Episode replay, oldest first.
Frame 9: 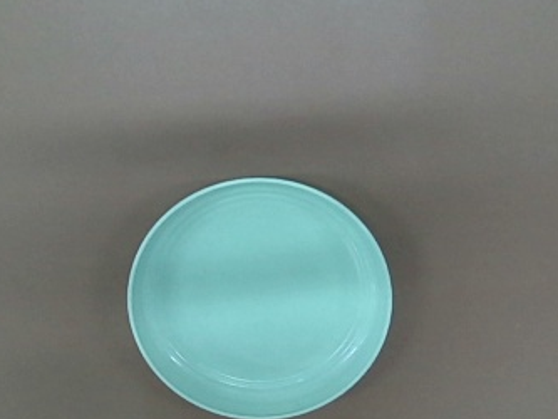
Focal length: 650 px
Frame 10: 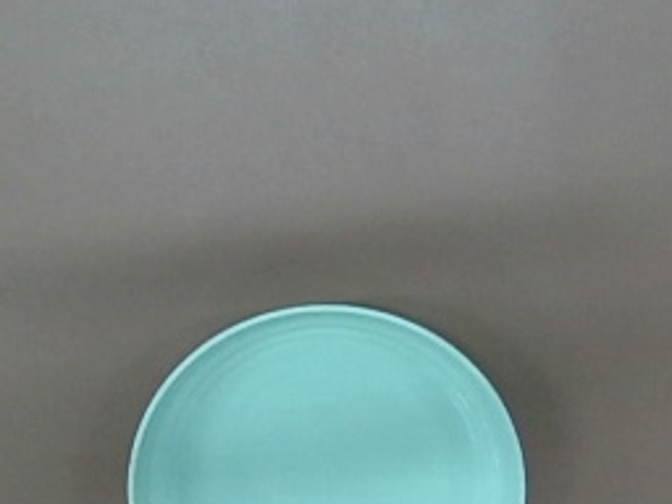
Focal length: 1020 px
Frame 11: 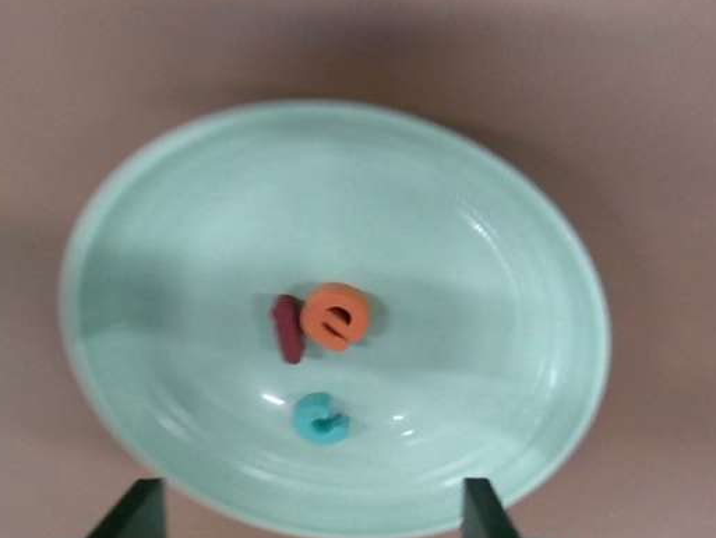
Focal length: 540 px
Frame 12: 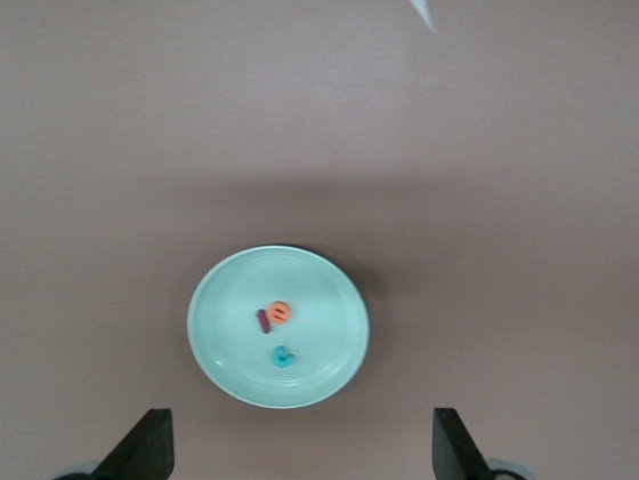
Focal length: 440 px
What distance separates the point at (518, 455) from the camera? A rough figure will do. roughly 22 inches
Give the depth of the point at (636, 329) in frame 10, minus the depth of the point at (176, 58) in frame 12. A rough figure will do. 3 inches
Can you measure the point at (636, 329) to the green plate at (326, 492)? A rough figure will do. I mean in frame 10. roughly 7 inches
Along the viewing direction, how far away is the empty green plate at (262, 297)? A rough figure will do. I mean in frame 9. roughly 20 inches
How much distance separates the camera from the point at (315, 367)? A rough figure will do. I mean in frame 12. roughly 20 inches
